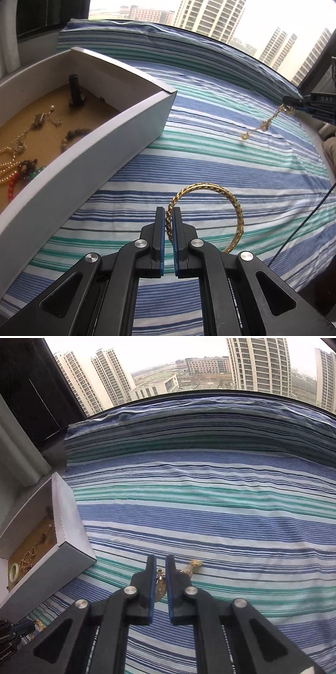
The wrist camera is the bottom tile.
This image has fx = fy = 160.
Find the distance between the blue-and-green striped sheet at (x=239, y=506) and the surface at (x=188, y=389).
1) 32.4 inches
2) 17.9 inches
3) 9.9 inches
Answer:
2)
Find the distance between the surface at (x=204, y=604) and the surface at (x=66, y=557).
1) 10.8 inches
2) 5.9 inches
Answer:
1)
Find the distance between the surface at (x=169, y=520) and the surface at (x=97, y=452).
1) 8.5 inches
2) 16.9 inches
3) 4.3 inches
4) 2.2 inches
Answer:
2)
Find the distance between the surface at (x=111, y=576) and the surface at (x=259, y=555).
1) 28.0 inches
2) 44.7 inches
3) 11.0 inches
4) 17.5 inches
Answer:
3)
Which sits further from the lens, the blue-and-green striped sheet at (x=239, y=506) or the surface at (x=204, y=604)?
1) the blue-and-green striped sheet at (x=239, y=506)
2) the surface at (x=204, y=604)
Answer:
1)
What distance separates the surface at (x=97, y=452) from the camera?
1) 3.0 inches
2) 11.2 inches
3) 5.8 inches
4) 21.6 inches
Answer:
4)
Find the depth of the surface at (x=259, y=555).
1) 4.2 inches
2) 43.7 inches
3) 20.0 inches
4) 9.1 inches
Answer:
4)
